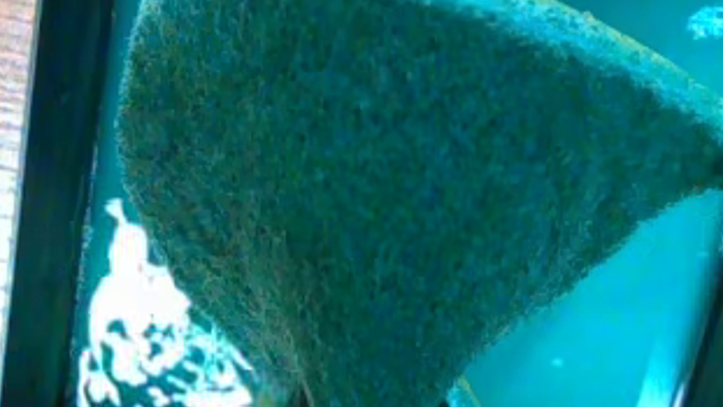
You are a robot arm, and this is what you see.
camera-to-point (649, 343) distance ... 8.7 inches
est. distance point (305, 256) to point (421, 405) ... 0.8 inches
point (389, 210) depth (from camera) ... 2.9 inches
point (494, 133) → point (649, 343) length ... 6.8 inches
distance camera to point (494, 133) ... 2.8 inches
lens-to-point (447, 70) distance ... 2.7 inches
